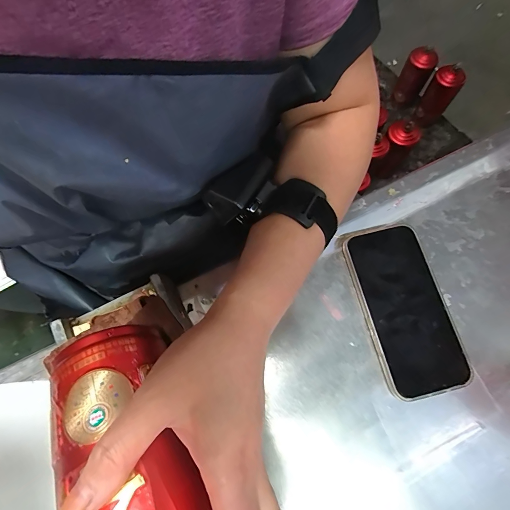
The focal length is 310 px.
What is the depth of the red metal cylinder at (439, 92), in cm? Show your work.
Edges: (458, 66), (417, 123)
Physical size across the line of sight: about 20.4 cm
Size in pixels = sqrt((458 - 417)^2 + (123 - 66)^2) = 70 px
Distance = focal length * physical size / size in pixels = 310 * 20.4 / 70 = 90.3 cm
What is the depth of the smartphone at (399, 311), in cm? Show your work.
Edges: (373, 231), (440, 392)
Physical size across the line of sight: about 16.7 cm
Size in pixels = sqrt((440 - 373)^2 + (392 - 231)^2) = 174 px
Distance = focal length * physical size / size in pixels = 310 * 16.7 / 174 = 29.8 cm
